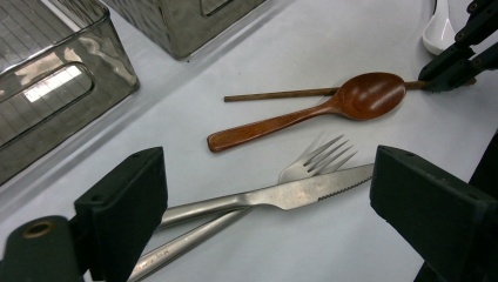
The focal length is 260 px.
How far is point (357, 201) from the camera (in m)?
0.20
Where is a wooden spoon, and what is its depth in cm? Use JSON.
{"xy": [370, 94], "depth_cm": 22.4}
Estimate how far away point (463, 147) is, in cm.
22.5
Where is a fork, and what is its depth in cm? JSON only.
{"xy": [311, 163], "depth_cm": 21.0}
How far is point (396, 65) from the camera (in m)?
0.26
